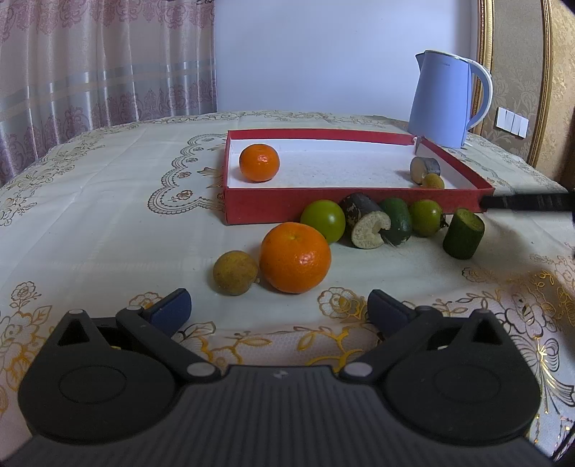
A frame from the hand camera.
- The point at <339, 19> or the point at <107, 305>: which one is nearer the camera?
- The point at <107, 305>
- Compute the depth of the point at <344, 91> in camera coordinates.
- 107.5cm
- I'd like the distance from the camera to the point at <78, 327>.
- 7.2cm
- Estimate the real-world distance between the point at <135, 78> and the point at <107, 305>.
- 95.8cm
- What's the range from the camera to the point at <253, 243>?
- 20.4cm
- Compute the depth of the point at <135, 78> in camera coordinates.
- 76.1cm
